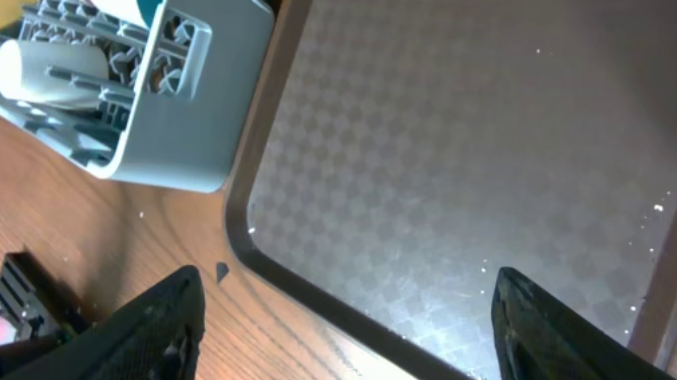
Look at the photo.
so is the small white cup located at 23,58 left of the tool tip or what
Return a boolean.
true

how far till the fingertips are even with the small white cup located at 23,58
33 cm.

